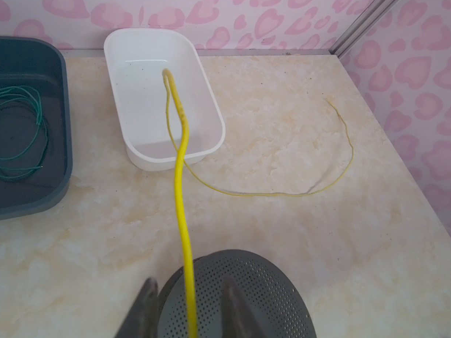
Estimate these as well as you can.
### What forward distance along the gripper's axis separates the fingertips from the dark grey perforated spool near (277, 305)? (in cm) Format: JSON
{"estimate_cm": 12.8}

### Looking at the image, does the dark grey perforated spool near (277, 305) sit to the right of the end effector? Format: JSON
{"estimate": true}

